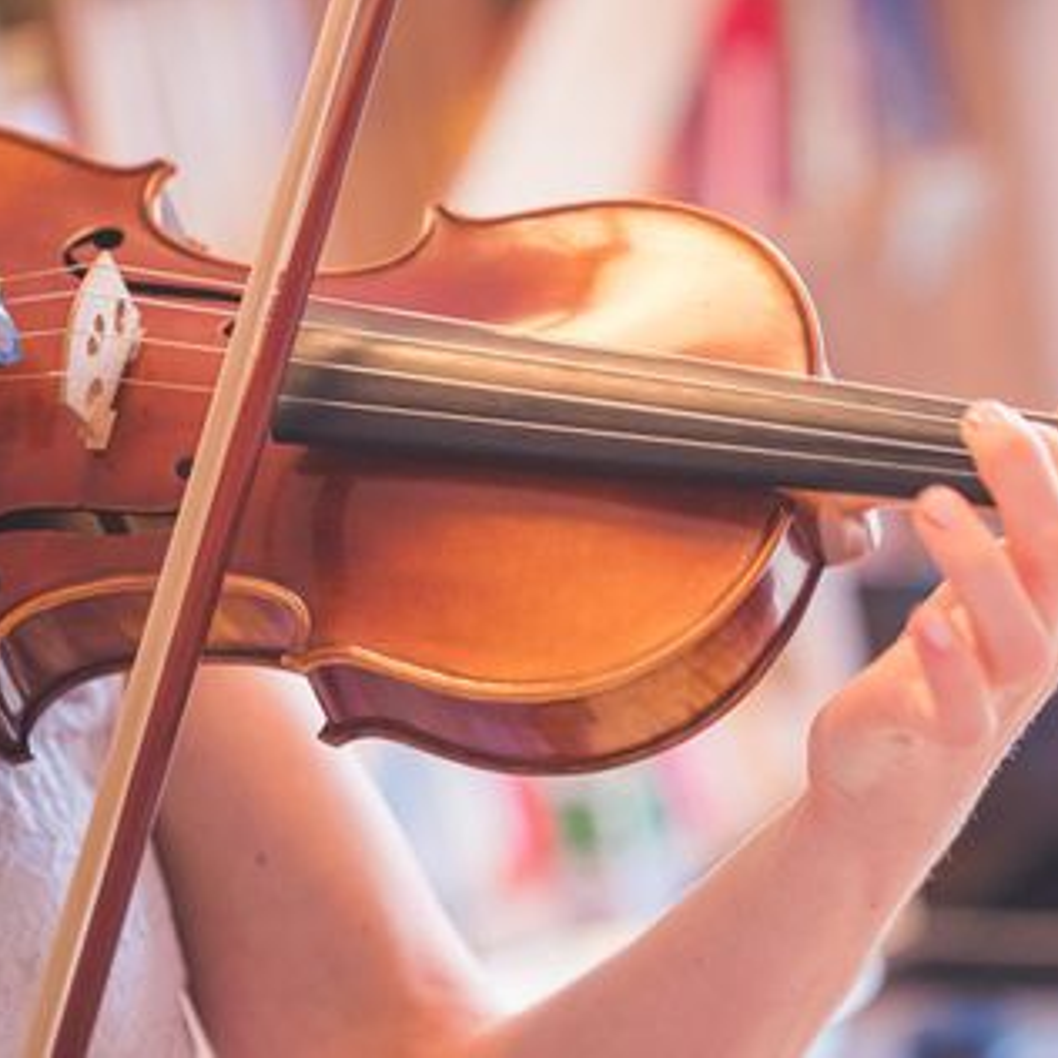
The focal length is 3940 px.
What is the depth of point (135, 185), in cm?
105.5
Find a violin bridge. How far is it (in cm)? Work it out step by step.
Position in the image: (98, 349)
Endpoints: (88, 450), (108, 252)
Size in the image = sqrt((108 - 88)^2 + (450 - 252)^2) = 199 px
Actual size ≈ 5.0 cm
Depth = focal length * actual size / size in the image = 3940 * 5.0 / 199 = 99.0 cm
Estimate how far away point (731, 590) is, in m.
0.92
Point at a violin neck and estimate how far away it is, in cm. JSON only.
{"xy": [728, 430], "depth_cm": 94.0}
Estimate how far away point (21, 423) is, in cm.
98.5
